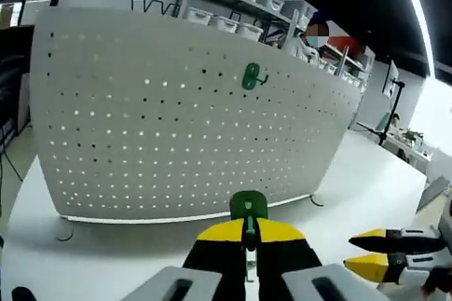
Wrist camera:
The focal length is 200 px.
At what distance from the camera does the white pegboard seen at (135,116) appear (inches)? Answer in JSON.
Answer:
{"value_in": 9.6}
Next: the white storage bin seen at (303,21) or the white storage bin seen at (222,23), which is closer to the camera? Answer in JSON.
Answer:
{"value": "white storage bin seen at (222,23)"}
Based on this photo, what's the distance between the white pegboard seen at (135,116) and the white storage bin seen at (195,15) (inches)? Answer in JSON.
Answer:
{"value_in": 80.0}
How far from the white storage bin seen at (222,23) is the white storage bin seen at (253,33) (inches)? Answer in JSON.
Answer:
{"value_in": 18.0}
